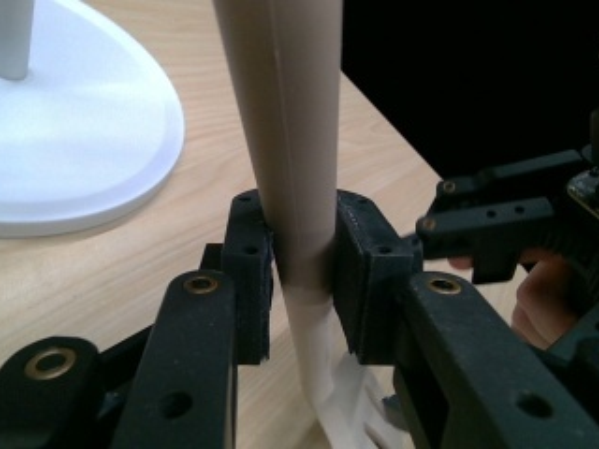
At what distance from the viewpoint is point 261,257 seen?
0.266 feet

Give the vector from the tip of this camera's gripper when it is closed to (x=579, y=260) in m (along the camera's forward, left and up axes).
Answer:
(0.052, -0.106, -0.012)

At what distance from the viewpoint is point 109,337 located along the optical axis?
177 millimetres

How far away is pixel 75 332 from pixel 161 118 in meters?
0.152

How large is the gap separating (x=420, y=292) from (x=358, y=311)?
1.5cm

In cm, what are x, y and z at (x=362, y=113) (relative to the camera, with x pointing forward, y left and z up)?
(49.6, -7.5, 13.4)

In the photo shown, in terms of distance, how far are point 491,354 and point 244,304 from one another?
0.145 feet

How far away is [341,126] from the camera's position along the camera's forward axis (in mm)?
442

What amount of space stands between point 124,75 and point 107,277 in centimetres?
15.1

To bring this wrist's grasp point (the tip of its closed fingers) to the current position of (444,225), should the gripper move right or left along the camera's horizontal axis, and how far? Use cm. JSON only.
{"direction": "right", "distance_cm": 5.7}

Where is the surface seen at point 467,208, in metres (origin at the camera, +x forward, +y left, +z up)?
(0.185, -0.074, 0.007)

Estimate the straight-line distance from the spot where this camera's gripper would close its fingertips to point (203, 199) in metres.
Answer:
0.162

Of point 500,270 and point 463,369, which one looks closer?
point 463,369

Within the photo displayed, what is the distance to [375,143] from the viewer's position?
0.466 m

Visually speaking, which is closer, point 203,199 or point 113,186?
point 113,186

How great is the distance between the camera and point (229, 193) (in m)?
0.276

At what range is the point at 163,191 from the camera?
24.4 centimetres

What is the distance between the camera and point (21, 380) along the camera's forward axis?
0.170 ft

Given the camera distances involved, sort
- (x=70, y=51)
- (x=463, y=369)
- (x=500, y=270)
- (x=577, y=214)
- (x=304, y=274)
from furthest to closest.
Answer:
1. (x=70, y=51)
2. (x=500, y=270)
3. (x=577, y=214)
4. (x=304, y=274)
5. (x=463, y=369)

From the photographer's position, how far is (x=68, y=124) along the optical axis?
21.9 cm

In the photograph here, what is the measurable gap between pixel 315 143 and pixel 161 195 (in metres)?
0.190

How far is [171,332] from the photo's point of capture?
6.1 cm

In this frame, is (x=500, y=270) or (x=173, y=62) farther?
(x=173, y=62)

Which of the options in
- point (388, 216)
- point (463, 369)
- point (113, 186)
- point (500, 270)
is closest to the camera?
point (463, 369)

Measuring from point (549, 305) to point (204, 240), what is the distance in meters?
0.181

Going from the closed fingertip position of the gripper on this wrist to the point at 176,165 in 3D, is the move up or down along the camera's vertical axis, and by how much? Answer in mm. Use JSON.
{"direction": "up", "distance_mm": 41}

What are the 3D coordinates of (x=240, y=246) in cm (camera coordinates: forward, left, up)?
(8.4, 1.2, -0.4)
